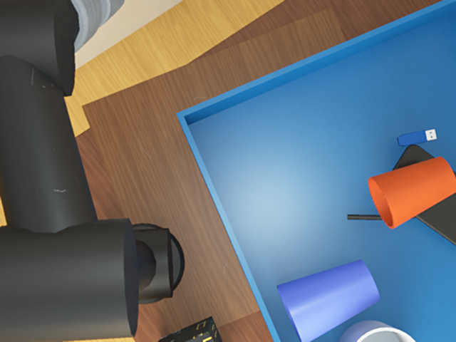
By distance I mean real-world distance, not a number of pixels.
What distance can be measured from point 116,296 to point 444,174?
0.547 meters

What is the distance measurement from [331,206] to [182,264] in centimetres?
20.3

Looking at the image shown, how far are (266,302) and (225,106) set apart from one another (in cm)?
25.1

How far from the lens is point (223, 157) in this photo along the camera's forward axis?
995 mm

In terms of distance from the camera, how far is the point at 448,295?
0.978 metres

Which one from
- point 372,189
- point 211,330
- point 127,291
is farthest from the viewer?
point 372,189

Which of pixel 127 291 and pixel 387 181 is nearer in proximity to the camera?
pixel 127 291

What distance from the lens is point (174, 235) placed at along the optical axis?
3.240 feet

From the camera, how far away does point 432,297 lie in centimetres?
97.7

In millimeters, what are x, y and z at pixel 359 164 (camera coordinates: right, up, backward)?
(168, 9, -994)

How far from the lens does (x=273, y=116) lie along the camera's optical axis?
1001mm

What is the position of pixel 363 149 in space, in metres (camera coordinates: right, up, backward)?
(0.173, 0.027, -0.996)

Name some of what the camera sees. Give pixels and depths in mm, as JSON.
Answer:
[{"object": "USB stick", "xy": [416, 137], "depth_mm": 958}]

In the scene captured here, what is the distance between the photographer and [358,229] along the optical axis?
98.6cm

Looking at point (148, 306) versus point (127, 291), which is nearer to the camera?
point (127, 291)

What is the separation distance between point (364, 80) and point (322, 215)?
0.603 ft

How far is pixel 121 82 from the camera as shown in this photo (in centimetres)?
179.4

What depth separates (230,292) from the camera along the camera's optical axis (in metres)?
0.980
